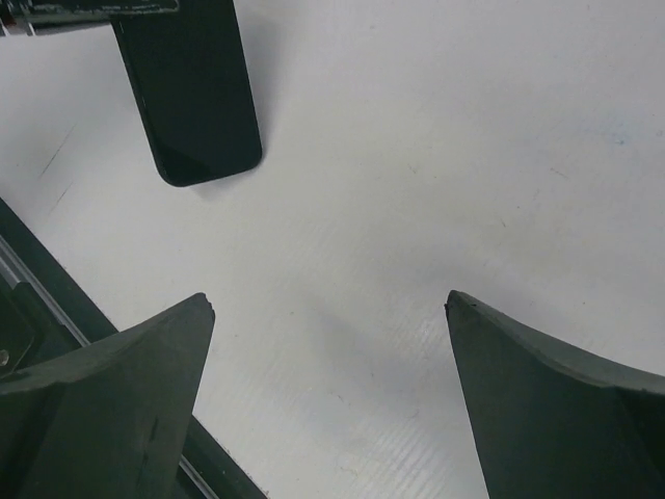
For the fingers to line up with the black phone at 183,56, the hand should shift 93 mm left.
